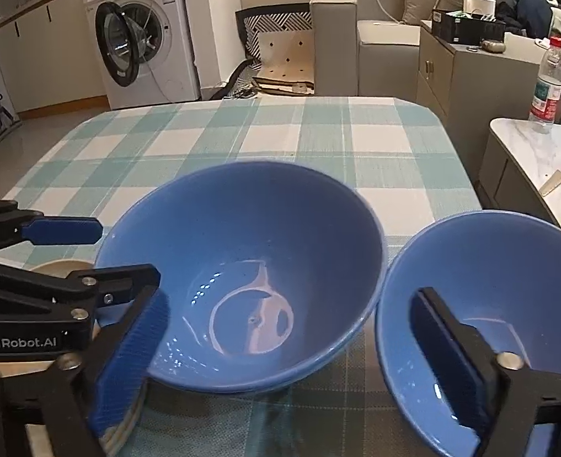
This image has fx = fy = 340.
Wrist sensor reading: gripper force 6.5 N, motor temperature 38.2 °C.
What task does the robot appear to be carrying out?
It seems to be handling bowls on a table, perhaps to move or stack them.
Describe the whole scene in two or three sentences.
Two blue bowls sit side by side on a table covered with a checked cloth, with black gripper parts with blue pads reaching in from the left and right. A beige dish is partly hidden at the left. Behind the table are a front-loading washing machine, a chair, grey furniture and a plastic bottle with a red cap.
Which is farther out, point (4,272) or the smaller bowl at (511,317)?
The smaller bowl at (511,317) is the more distant one.
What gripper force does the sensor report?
The sensor reports a gripper force of 6.5 N.
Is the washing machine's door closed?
No, it is open.
